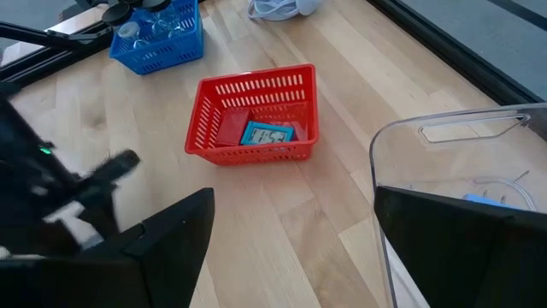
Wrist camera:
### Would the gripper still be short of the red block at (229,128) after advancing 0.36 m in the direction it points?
no

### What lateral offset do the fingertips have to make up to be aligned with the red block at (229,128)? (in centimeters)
left 7.0 cm

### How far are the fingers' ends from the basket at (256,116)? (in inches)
approximately 11.4 in

